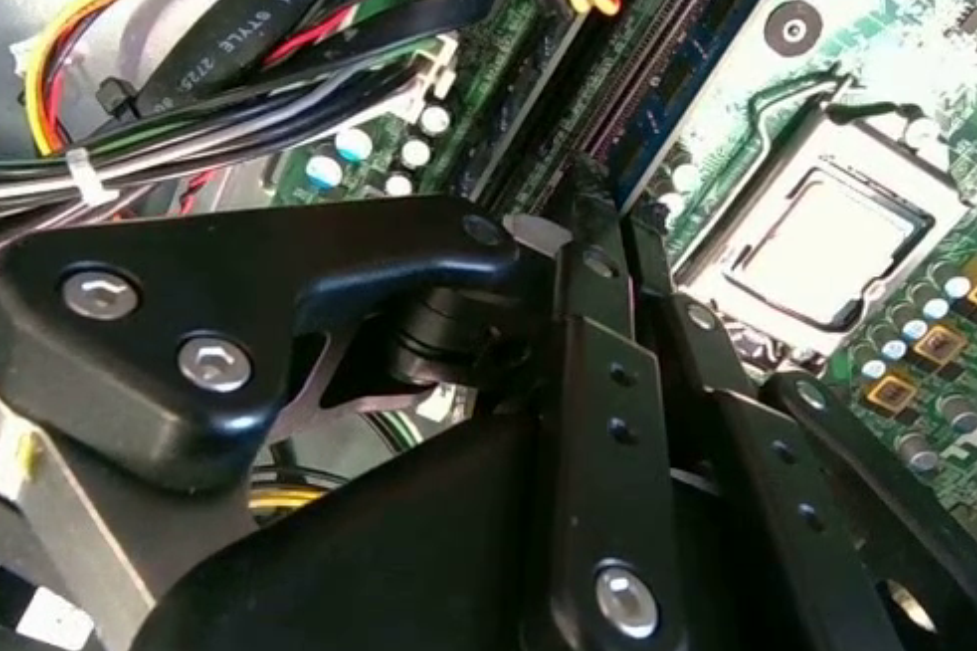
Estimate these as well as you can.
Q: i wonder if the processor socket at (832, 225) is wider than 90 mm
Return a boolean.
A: false
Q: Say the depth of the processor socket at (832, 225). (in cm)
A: 18.2 cm
